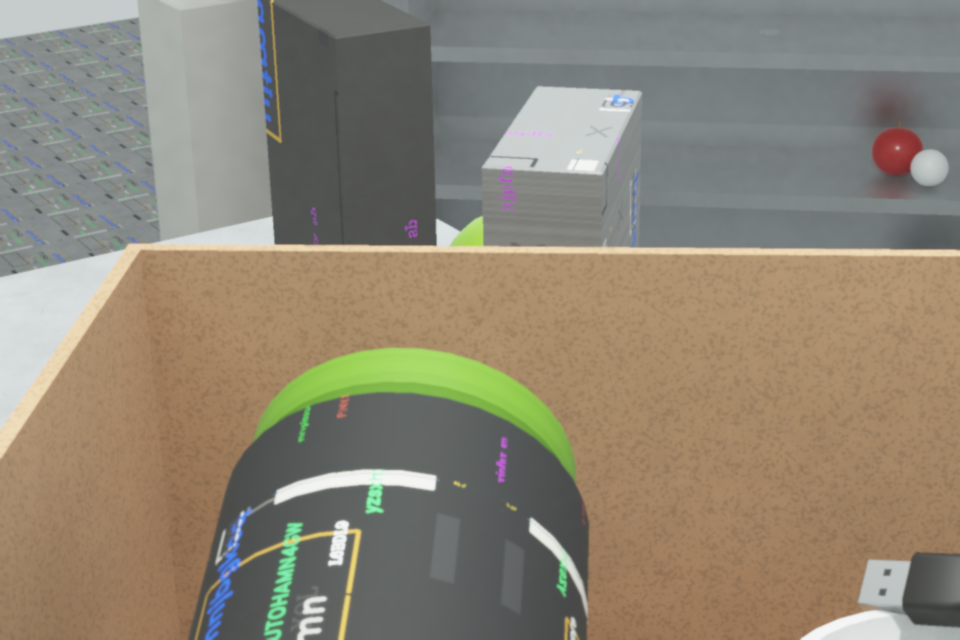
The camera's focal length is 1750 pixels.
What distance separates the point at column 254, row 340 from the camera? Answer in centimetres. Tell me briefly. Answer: 47.4 cm.
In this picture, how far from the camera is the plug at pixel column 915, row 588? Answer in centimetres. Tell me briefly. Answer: Looks like 40.4 cm.
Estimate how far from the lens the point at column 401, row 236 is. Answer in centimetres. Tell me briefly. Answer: Roughly 68.6 cm from the viewpoint.
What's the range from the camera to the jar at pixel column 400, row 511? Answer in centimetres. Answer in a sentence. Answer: The camera is 33.2 cm from the jar at pixel column 400, row 511.
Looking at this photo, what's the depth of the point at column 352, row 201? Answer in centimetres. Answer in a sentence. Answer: It's roughly 67.1 cm from the lens.
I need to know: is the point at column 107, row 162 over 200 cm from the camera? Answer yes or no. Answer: Yes.
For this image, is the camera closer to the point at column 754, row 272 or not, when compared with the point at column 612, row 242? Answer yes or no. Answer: Yes.
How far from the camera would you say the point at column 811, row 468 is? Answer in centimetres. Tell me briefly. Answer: Depth: 47.9 cm.
